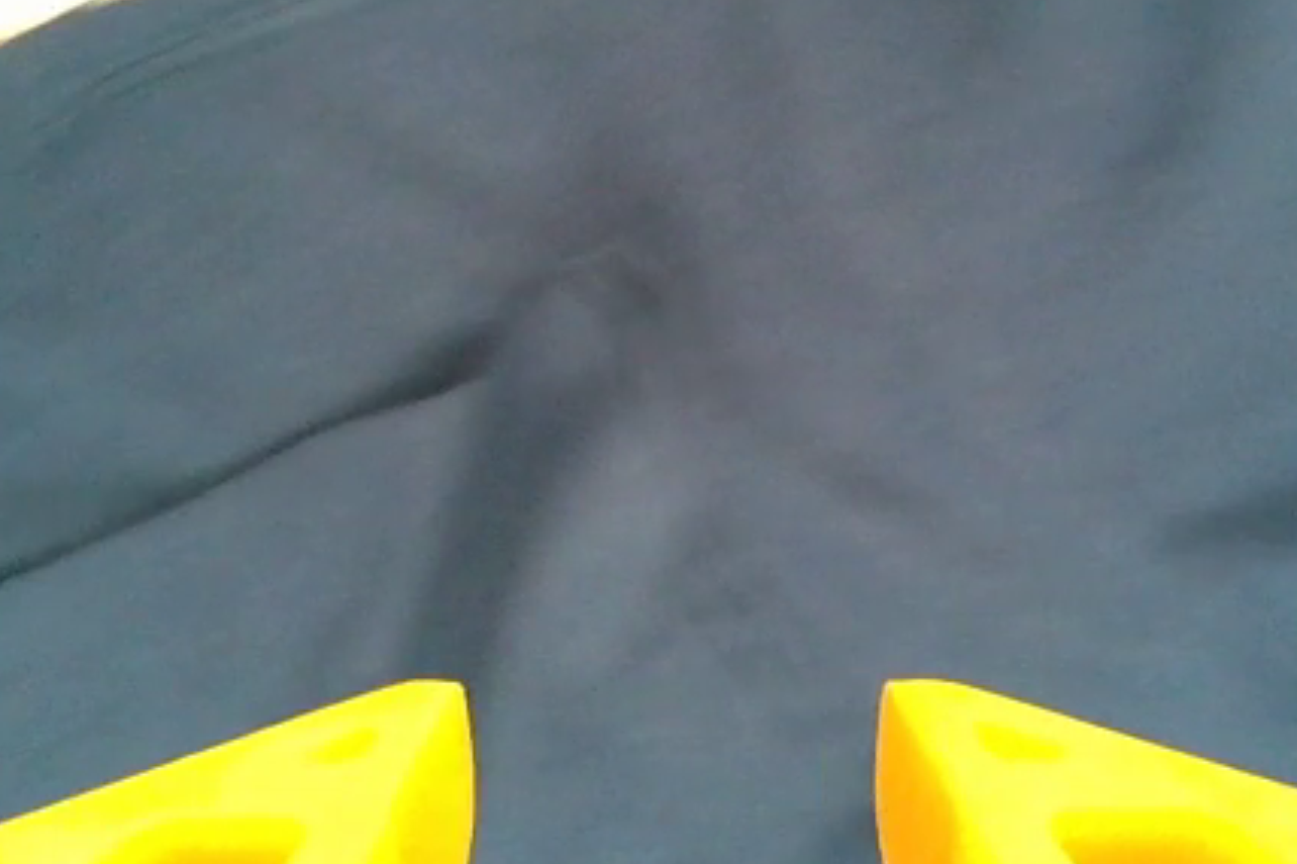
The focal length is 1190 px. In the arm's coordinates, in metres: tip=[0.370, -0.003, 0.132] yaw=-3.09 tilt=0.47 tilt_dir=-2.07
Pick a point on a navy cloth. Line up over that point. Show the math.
Navy cloth: pixel (677, 283)
Where the gripper would land: (498, 462)
Gap right in the image ≈ 0.032 m
Gap up in the image ≈ 0.030 m
Image right, in the arm's axes = (cos(yaw), sin(yaw)) = (cos(-3.09), sin(-3.09)) = (-0.999, -0.052)
Image up, in the arm's axes = (-sin(yaw), cos(yaw)) = (0.052, -0.999)
Move = gap right × image right + gap up × image up = 0.032 × (-0.999, -0.052) + 0.030 × (0.052, -0.999) = (-0.030, -0.032) m
New position = tip + move = (0.370, -0.003) + (-0.030, -0.032) = (0.340, -0.035) m
Distance to move = √((-0.030)² + (-0.032)²) = 0.044 m
Lined up before the move (within 0.02 m)? 0.044 ≥ 0.02, so no
